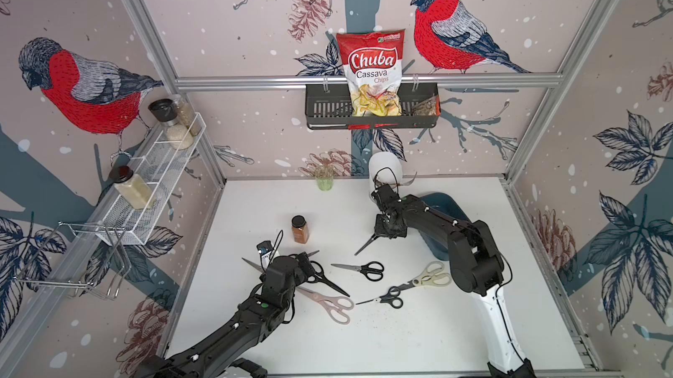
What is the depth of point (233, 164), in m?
1.233
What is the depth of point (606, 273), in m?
0.817
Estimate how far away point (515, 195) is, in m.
1.231
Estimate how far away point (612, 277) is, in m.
0.799
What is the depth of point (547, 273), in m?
0.983
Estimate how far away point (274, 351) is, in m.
0.818
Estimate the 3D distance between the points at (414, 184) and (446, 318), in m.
0.422
